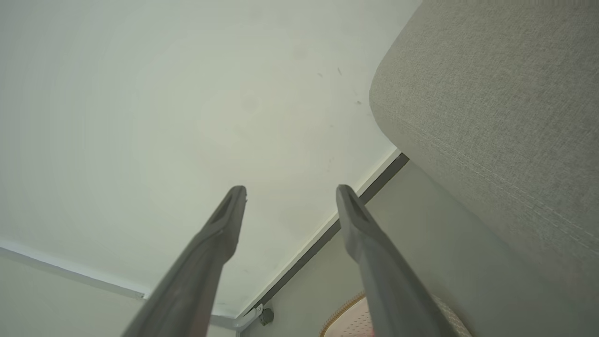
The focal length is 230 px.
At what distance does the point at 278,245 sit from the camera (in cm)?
87.4

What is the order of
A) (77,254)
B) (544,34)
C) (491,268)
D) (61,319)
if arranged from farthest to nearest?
(77,254)
(61,319)
(491,268)
(544,34)

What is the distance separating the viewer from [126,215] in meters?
0.741

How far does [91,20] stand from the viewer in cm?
45.3

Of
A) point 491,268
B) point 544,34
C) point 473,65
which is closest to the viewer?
point 544,34

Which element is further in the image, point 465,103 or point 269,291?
point 269,291

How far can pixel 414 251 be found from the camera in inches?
22.45

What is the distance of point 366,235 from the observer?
78 millimetres

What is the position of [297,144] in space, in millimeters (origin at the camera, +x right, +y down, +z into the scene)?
(-7, -120, 650)

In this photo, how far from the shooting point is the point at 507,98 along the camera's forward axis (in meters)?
0.180

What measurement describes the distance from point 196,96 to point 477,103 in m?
0.573

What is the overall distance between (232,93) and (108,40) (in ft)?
0.945

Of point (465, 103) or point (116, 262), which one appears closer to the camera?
point (465, 103)

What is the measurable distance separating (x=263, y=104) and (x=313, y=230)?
0.480 meters

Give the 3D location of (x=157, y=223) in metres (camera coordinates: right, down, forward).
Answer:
(-0.492, 0.129, 0.771)

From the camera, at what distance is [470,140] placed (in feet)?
0.689

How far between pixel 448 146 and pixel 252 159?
522mm

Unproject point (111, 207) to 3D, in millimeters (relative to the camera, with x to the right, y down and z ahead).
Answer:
(-618, 71, 722)

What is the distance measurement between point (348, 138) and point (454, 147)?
16.96 inches

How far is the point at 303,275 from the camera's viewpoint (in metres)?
0.917

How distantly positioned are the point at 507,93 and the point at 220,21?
0.536 m

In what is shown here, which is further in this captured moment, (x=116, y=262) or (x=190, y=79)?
(x=116, y=262)

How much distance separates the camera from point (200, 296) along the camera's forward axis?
0.211 feet
